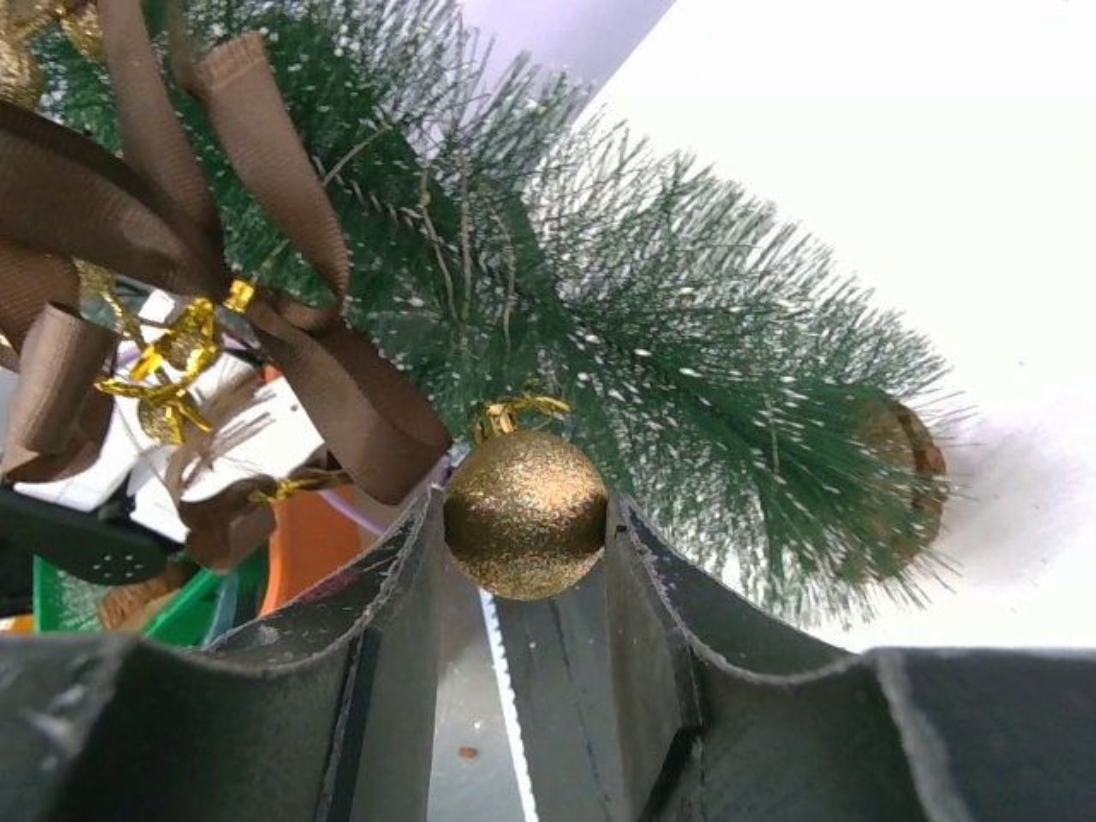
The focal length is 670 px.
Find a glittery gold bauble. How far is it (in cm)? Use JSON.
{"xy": [526, 523], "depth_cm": 14.2}
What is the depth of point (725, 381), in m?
0.194
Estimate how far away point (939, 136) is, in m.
0.351
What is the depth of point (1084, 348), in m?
0.277
